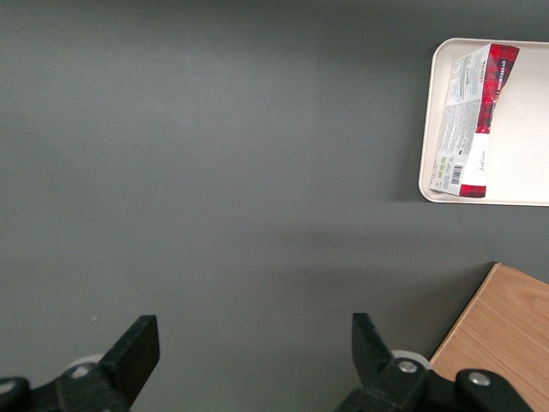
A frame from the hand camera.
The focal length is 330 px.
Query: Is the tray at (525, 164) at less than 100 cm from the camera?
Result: yes
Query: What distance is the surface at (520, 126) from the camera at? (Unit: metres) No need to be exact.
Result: about 0.56 m
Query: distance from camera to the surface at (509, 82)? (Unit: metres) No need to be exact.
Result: about 0.55 m
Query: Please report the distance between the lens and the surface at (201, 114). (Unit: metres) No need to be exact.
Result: about 0.55 m
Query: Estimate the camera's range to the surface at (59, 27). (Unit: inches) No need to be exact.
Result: about 21 in
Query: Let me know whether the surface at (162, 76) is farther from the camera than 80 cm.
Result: no
